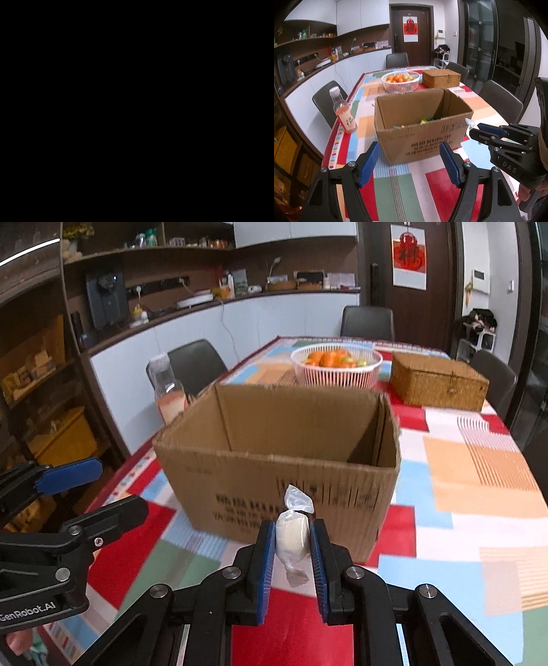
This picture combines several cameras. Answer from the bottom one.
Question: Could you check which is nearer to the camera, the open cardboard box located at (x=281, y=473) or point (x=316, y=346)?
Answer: The open cardboard box located at (x=281, y=473)

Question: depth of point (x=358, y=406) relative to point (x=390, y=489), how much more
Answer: About 11.8 cm

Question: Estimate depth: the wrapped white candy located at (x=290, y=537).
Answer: About 11.6 cm

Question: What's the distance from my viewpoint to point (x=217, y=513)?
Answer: About 25.8 cm

